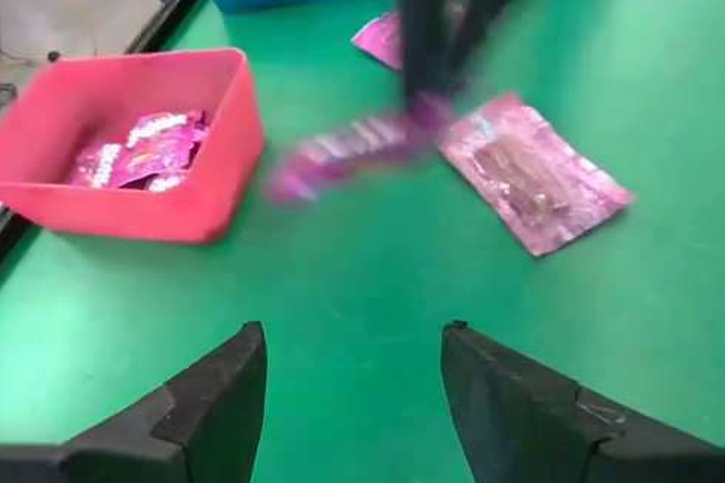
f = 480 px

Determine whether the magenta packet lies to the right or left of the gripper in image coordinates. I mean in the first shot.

right

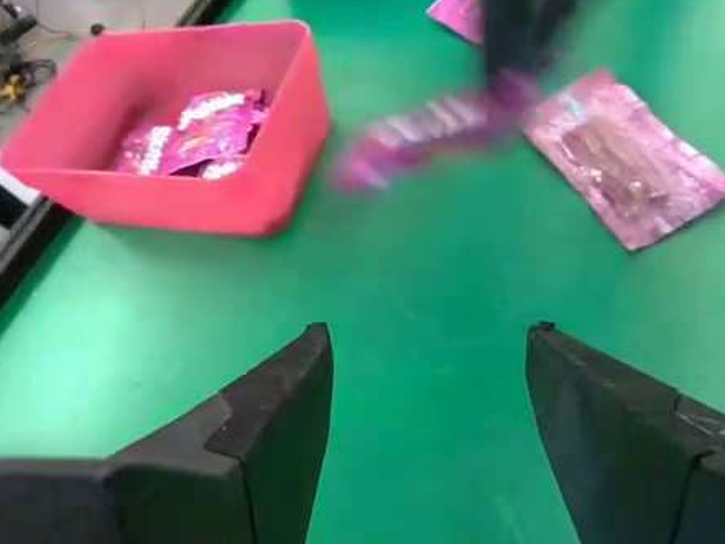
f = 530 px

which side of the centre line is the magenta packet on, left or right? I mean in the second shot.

right

